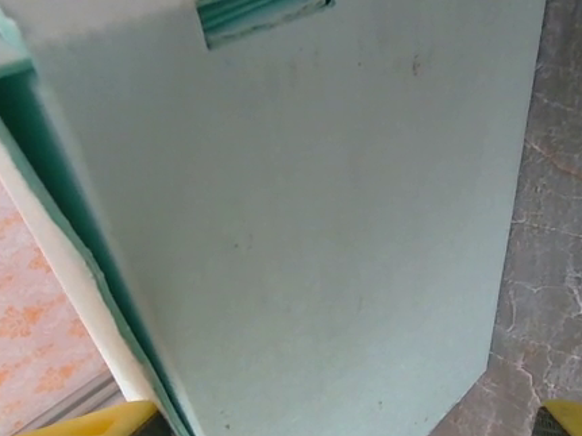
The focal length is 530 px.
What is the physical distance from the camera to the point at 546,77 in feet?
0.382

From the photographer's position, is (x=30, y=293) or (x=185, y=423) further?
(x=30, y=293)

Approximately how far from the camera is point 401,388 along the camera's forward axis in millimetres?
145

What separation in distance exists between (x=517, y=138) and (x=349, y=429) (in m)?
0.085

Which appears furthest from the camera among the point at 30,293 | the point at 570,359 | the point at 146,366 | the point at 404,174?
the point at 30,293

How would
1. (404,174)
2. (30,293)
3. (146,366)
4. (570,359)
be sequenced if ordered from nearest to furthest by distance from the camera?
(146,366)
(404,174)
(570,359)
(30,293)

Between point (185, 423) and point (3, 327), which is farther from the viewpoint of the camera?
point (3, 327)

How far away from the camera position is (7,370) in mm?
650

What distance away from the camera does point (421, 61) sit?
0.091 metres

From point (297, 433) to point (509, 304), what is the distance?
0.085 meters

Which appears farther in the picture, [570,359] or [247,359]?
[570,359]

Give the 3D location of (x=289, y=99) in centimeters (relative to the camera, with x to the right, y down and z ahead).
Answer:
(0.0, -1.7, 7.6)

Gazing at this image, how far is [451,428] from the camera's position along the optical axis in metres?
0.225

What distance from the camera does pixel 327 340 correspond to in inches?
4.29

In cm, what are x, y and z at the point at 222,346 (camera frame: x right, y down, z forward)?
(-1.1, 2.1, 8.7)

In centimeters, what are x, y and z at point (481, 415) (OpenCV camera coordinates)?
(7.6, 7.9, 20.3)

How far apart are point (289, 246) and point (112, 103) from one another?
39mm

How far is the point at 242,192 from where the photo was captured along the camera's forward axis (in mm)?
78

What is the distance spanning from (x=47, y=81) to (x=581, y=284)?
135mm

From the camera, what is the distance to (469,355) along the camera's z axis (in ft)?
0.556

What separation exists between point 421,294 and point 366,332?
0.065 ft

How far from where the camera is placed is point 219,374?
0.089 metres

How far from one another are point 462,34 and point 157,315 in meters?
0.072
